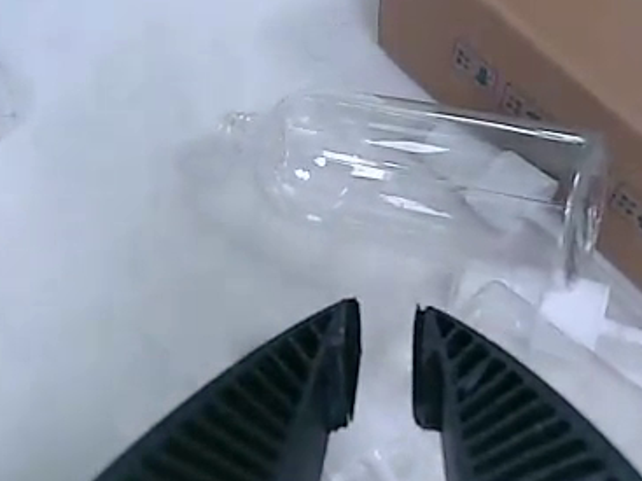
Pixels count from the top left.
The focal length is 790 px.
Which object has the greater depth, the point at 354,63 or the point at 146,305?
point at 354,63
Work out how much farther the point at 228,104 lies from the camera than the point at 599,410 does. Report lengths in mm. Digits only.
61
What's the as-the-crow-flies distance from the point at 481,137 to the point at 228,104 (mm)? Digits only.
89
